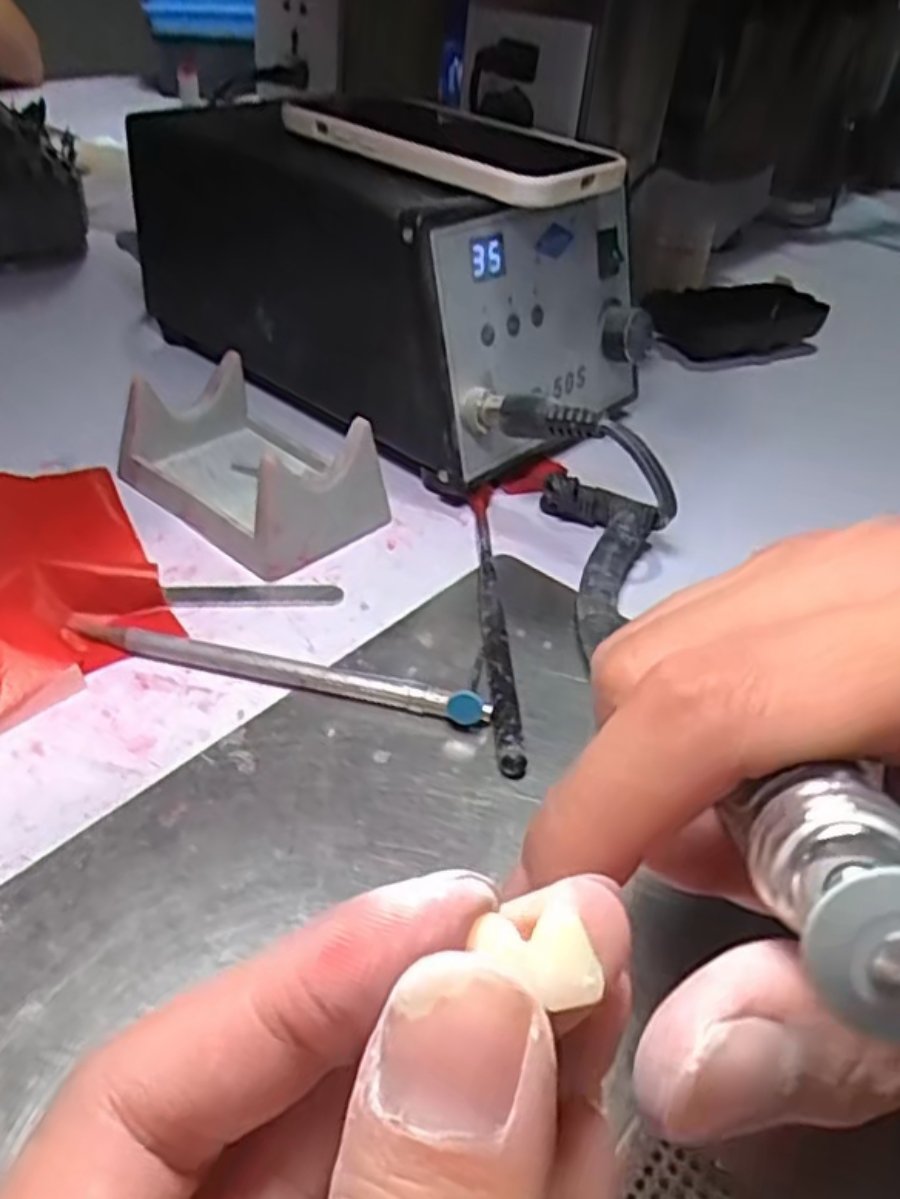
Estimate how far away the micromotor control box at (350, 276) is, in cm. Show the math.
Edges: (142, 292), (632, 292)
Real span ~ 23.9 cm
Span in pixels = 632 - 142 = 490 px
Focal length ~ 890 px
Depth = focal length * real span / span in pixels = 890 * 23.9 / 490 = 43.4 cm
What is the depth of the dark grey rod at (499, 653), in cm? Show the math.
Edges: (476, 498), (514, 780)
Real span ~ 10.1 cm
Span in pixels = sqrt((514 - 476)**2 + (780 - 498)**2) = 285 px
Depth = focal length * real span / span in pixels = 890 * 10.1 / 285 = 31.5 cm
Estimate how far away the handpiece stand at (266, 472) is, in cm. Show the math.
Edges: (137, 377), (365, 537)
Real span ~ 11.2 cm
Span in pixels = sqrt((365 - 137)**2 + (537 - 377)**2) = 279 px
Depth = focal length * real span / span in pixels = 890 * 11.2 / 279 = 35.7 cm
